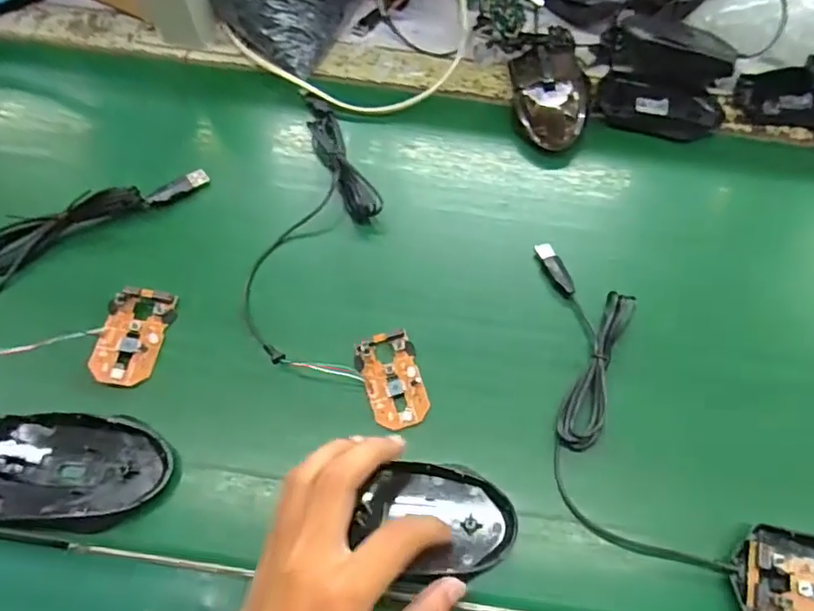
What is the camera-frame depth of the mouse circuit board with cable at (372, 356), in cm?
42.2
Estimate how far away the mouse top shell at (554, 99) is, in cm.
49.6
